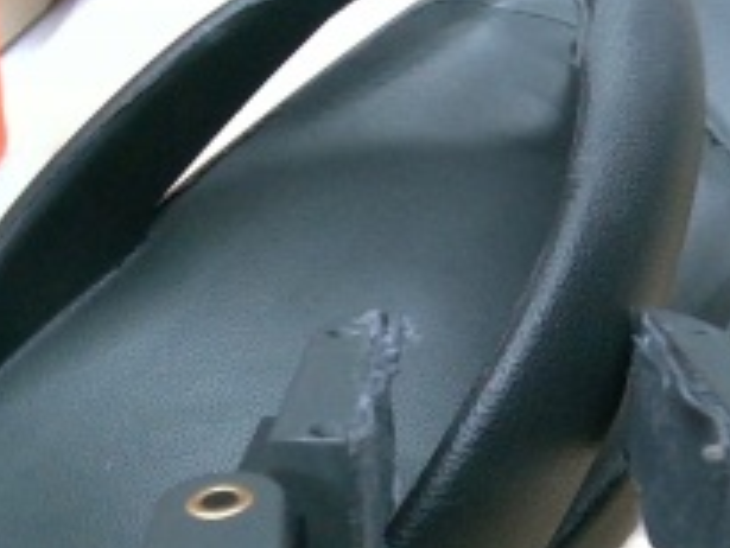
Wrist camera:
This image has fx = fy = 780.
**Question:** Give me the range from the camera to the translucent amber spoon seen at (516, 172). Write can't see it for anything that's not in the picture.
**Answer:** can't see it

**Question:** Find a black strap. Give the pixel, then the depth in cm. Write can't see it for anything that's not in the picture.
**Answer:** (589, 265), 8.9 centimetres

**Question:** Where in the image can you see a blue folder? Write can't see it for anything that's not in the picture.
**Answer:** can't see it

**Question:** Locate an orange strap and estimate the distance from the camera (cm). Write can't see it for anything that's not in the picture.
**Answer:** can't see it

